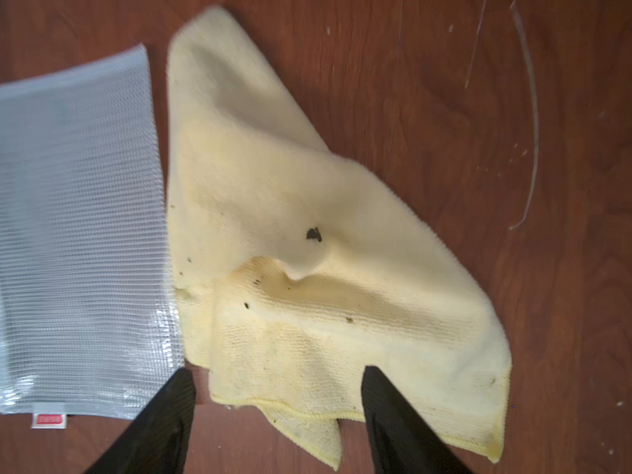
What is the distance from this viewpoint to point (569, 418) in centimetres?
17.7

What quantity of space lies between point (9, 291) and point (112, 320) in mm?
90

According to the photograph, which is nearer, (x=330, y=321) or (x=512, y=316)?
(x=330, y=321)

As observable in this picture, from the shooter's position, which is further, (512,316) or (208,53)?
(512,316)

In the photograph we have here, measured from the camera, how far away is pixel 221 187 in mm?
141

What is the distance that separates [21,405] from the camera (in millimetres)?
187

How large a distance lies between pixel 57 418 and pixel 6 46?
0.261 m

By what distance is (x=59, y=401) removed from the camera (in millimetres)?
185

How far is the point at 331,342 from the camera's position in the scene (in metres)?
0.155

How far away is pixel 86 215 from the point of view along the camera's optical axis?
16.9 cm

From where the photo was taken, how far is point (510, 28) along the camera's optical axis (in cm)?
15.6

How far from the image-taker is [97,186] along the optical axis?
16.7cm

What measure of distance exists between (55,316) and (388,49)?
0.284 meters

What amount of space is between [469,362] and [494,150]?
110 millimetres

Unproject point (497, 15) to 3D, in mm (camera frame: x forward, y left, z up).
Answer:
(155, -96, 111)

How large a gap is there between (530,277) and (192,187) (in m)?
0.197

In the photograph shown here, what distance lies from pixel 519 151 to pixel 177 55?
0.198 metres

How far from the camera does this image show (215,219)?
140mm

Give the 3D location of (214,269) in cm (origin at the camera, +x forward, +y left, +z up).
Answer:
(14.8, 6.0, -1.8)

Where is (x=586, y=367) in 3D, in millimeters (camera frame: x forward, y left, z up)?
(174, -153, -70)
